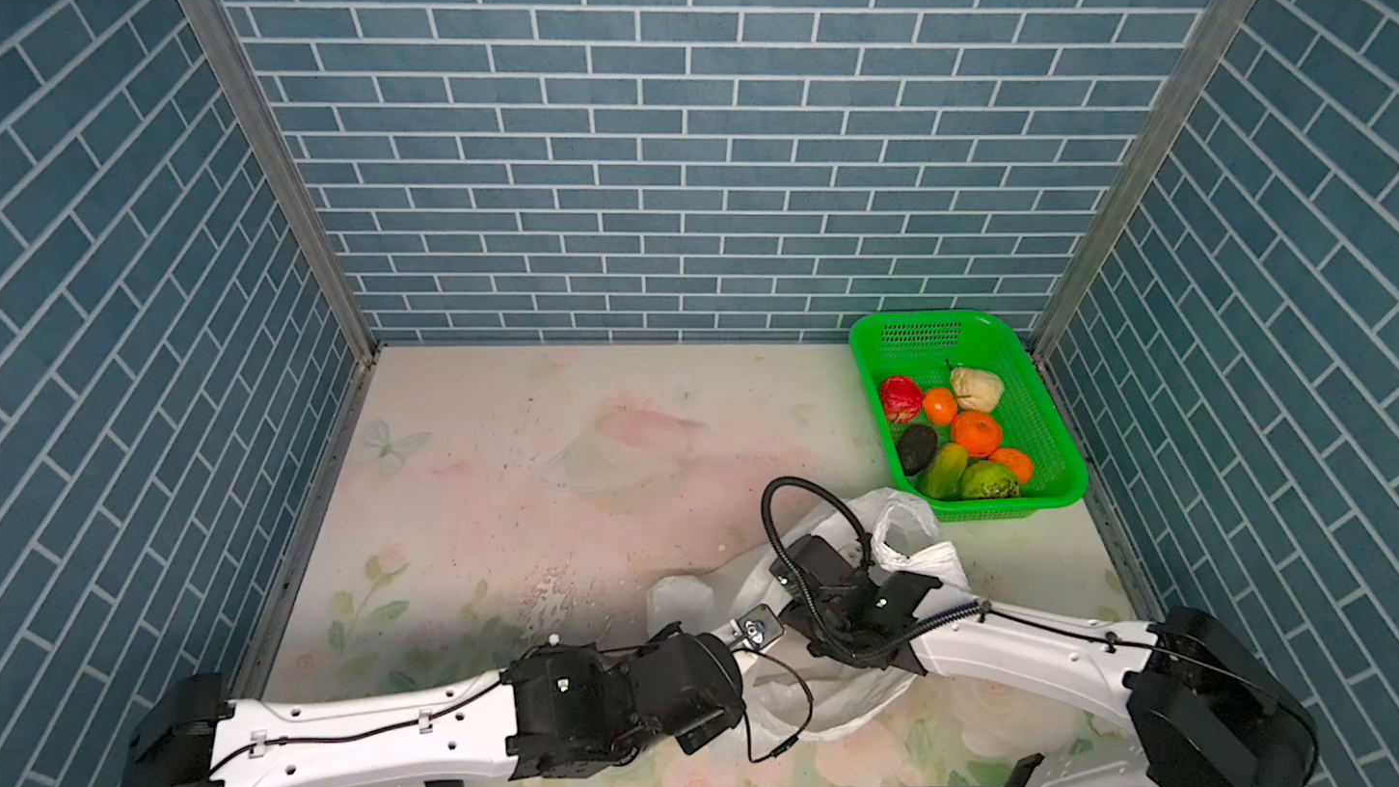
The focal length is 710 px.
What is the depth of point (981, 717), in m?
0.847
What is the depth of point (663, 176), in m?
1.023
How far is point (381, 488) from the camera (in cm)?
106.4
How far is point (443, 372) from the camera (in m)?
1.220
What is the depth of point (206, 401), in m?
0.855
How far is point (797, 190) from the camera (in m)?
1.042
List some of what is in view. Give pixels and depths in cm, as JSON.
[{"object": "red toy fruit in bag", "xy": [902, 399], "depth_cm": 108.5}, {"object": "green toy fruit in basket", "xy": [981, 478], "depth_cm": 98.6}]
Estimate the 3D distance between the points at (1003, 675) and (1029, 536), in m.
0.515
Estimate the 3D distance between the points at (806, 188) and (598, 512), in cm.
56.6
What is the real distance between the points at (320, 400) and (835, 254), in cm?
86.3
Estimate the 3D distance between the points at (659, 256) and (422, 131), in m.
0.384
